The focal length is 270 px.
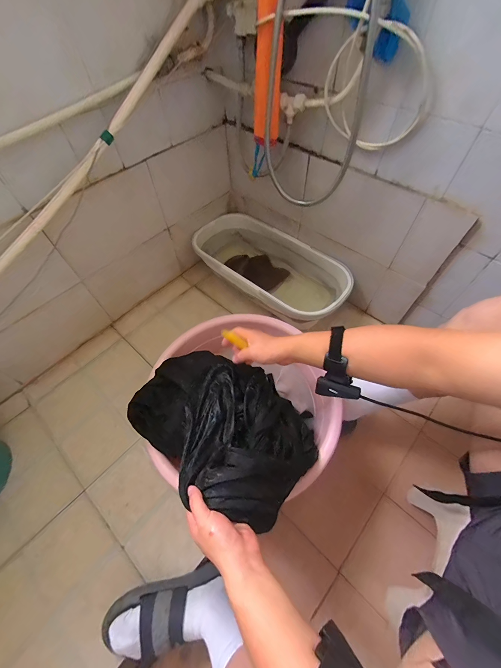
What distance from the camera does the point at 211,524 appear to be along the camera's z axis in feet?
1.145

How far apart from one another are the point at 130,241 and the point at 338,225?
61.7 cm

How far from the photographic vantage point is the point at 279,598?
0.297 metres

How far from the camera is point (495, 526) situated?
39.0 centimetres

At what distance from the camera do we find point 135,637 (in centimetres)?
46.6

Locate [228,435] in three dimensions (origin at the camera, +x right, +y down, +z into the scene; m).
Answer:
(-0.039, 0.175, 0.473)

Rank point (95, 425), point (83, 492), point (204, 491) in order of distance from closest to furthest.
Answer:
point (204, 491) → point (83, 492) → point (95, 425)

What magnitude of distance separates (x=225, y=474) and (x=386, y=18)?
74.2 cm

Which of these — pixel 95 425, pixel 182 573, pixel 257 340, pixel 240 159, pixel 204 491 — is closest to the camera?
pixel 204 491

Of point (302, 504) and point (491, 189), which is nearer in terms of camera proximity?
point (491, 189)

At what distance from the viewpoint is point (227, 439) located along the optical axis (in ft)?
1.539

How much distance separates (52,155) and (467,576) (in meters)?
1.013

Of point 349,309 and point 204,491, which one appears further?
point 349,309

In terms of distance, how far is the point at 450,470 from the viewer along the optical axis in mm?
662

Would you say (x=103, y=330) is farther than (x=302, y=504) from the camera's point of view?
Yes

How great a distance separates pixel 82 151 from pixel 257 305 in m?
0.583

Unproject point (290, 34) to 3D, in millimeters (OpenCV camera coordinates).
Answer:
(80, -605, 555)

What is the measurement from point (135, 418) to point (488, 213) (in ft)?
2.554

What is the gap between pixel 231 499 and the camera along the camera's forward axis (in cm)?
39.3

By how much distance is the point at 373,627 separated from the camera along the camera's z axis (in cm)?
55.5

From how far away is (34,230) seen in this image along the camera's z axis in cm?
56.5

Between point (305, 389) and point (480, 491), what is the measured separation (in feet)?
1.155

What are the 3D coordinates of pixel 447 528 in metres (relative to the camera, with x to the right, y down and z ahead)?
(0.369, 0.365, 0.515)
